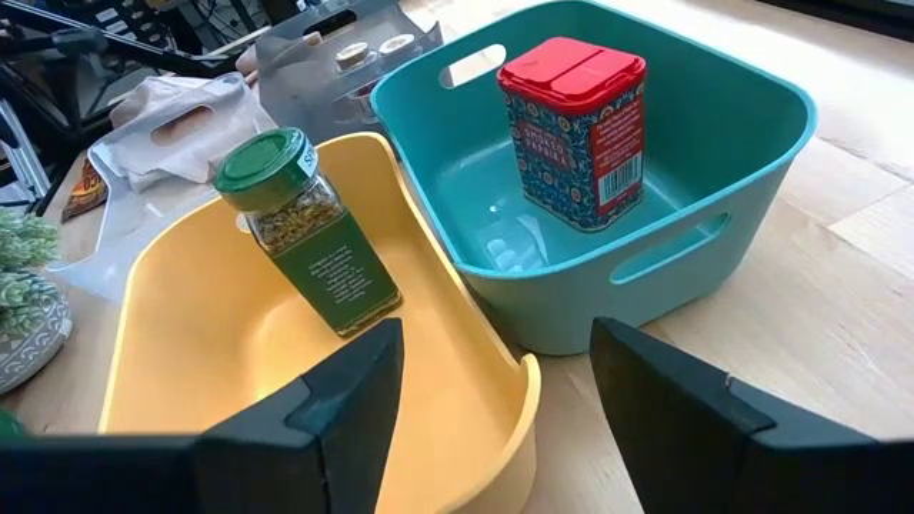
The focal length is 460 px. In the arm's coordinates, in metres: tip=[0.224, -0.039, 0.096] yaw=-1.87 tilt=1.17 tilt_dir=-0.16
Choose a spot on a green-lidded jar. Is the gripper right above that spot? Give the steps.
Green-lidded jar: pixel (274, 186)
Where the gripper would land: (567, 489)
Gap right in the picture: about -0.088 m
Gap up in the picture: about 0.092 m
Picture right, in the arm's axes = (cos(yaw), sin(yaw)) = (cos(-1.87), sin(-1.87)) = (-0.295, -0.956)
Picture up, in the arm's axes = (-sin(yaw), cos(yaw)) = (0.956, -0.295)
Move = gap right * picture right + gap up * picture up = -0.088 * (-0.295, -0.956) + 0.092 * (0.956, -0.295) = (0.114, 0.057) m
New position = tip + move = (0.224, -0.039) + (0.114, 0.057) = (0.338, 0.018) m
Distance to move = sqrt(0.114^2 + 0.057^2) = 0.127 m
Lined up (within 0.02 m)? 0.127 >= 0.02, so no
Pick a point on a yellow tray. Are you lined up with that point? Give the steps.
Yellow tray: pixel (220, 333)
Where the gripper would land: (567, 489)
Gap right in the picture: about -0.179 m
Gap up in the picture: about 0.093 m
Picture right, in the arm's axes = (cos(yaw), sin(yaw)) = (cos(-1.87), sin(-1.87)) = (-0.295, -0.956)
Picture up, in the arm's axes = (-sin(yaw), cos(yaw)) = (0.956, -0.295)
Move = gap right * picture right + gap up * picture up = -0.179 * (-0.295, -0.956) + 0.093 * (0.956, -0.295) = (0.142, 0.144) m
New position = tip + move = (0.224, -0.039) + (0.142, 0.144) = (0.366, 0.105) m
Distance to move = sqrt(0.142^2 + 0.144^2) = 0.202 m
Lined up (within 0.02 m)? 0.202 >= 0.02, so no
